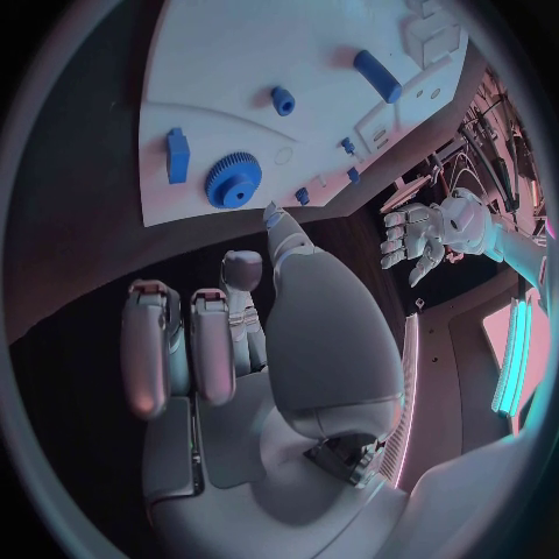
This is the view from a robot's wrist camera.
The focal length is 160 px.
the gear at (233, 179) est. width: 0.06 m
